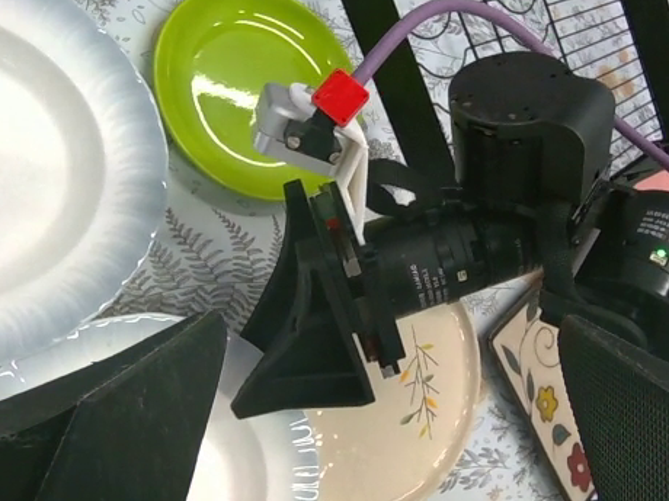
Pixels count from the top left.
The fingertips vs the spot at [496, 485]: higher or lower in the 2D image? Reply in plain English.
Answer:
In the 2D image, the fingertips appear higher than the spot at [496, 485].
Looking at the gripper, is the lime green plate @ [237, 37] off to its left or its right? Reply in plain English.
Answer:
Easy: left.
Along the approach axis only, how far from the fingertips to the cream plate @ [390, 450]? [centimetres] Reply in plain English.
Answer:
8.3 centimetres along the approach axis.
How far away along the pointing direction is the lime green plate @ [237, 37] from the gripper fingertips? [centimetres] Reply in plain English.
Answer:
28.2 centimetres more.
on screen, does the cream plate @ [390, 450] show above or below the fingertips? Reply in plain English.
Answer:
The cream plate @ [390, 450] appears below the fingertips in the frame.
